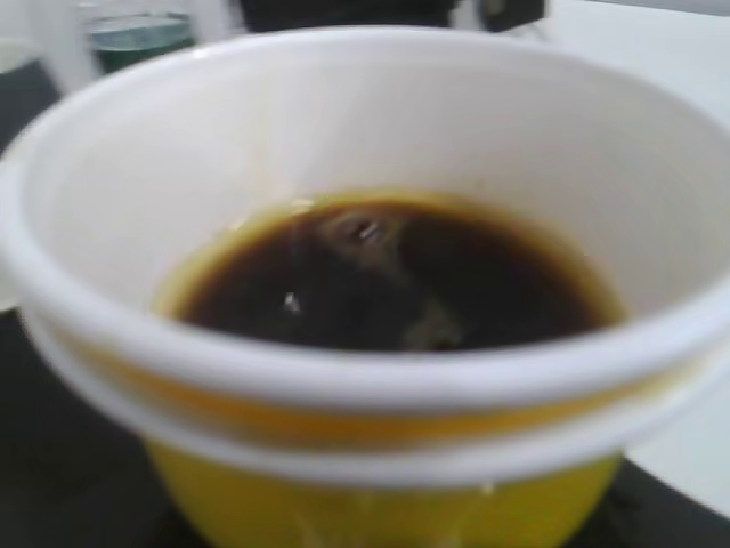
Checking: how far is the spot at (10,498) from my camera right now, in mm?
approximately 130 millimetres
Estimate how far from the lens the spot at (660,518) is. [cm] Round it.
approximately 7 centimetres
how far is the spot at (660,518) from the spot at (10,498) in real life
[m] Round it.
approximately 0.13 metres
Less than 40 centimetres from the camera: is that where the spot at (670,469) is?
yes
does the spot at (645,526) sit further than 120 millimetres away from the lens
no
